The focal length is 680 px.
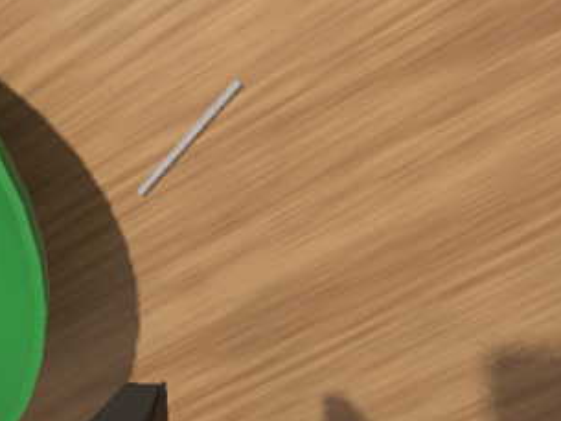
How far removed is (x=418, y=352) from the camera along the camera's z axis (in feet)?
0.88

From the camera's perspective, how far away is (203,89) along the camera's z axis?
0.24m

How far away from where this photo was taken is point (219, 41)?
23.3 cm

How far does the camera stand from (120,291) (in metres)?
0.26

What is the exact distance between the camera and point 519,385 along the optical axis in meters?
0.27
